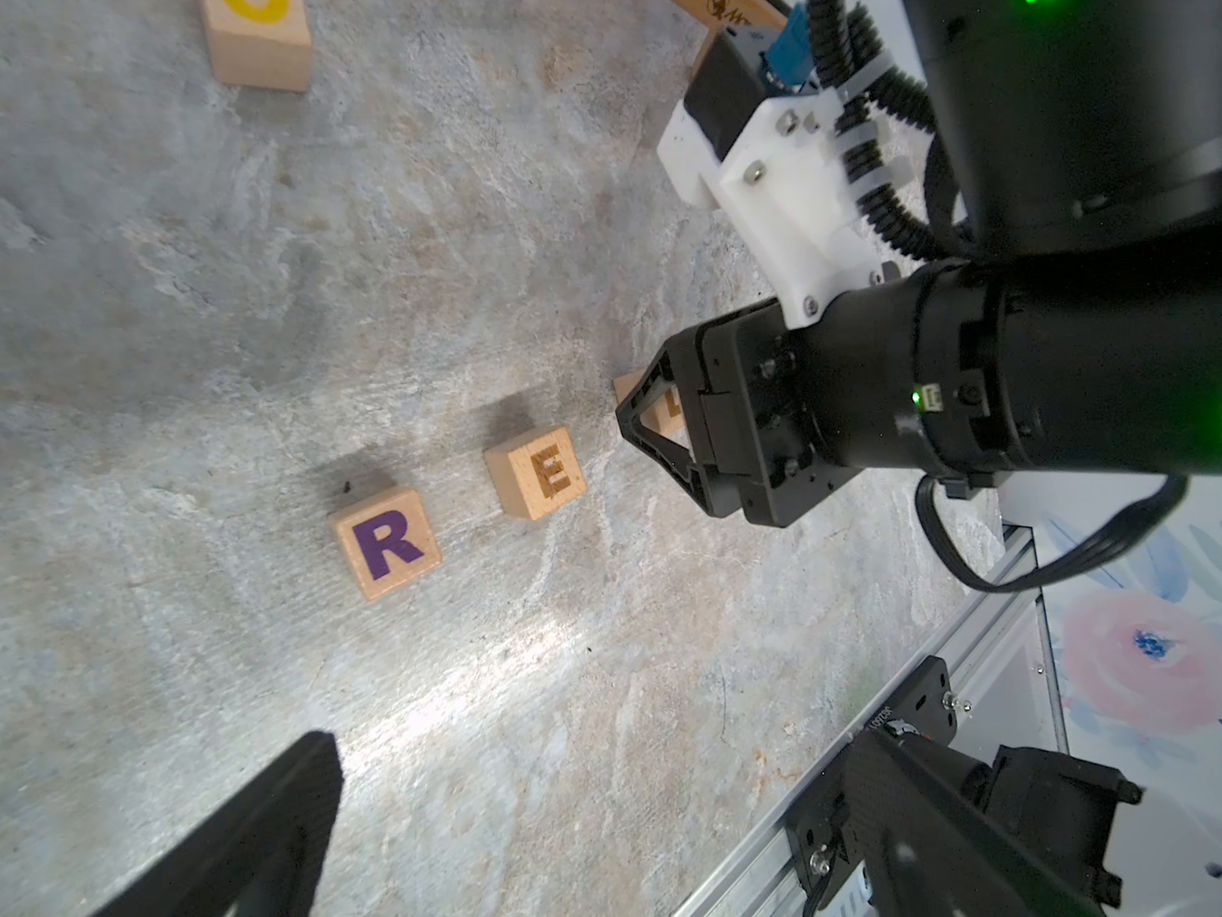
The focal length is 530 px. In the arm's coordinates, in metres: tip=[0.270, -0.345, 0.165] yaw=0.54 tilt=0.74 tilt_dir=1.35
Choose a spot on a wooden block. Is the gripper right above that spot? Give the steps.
Wooden block: at (382, 527)
Spot straight below the gripper: (405, 592)
Offset right in the image ≈ -0.016 m
Offset up in the image ≈ 0.028 m
Image right, in the arm's axes = (cos(yaw), sin(yaw)) = (cos(0.54), sin(0.54)) = (0.858, 0.514)
Image up, in the arm's axes = (-sin(yaw), cos(yaw)) = (-0.514, 0.858)
Move = offset right × image right + offset up × image up = -0.016 × (0.858, 0.514) + 0.028 × (-0.514, 0.858) = (-0.028, 0.016) m
Goal = tip + move = (0.270, -0.345) + (-0.028, 0.016) = (0.242, -0.329) m
Distance to move = √((-0.028)² + 0.016²) = 0.032 m
Lined up (within 0.02 m)? 0.032 ≥ 0.02, so no
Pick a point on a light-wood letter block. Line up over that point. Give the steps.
Light-wood letter block: at (531, 464)
Spot straight below the gripper: (405, 592)
Offset right in the image ≈ 0.043 m
Offset up in the image ≈ 0.050 m
Image right, in the arm's axes = (cos(yaw), sin(yaw)) = (cos(0.54), sin(0.54)) = (0.858, 0.514)
Image up, in the arm's axes = (-sin(yaw), cos(yaw)) = (-0.514, 0.858)
Move = offset right × image right + offset up × image up = 0.043 × (0.858, 0.514) + 0.050 × (-0.514, 0.858) = (0.011, 0.065) m
Goal = tip + move = (0.270, -0.345) + (0.011, 0.065) = (0.281, -0.280) m
Distance to move = √(0.011² + 0.065²) = 0.066 m
Lined up before the move (within 0.02 m)? 0.066 ≥ 0.02, so no
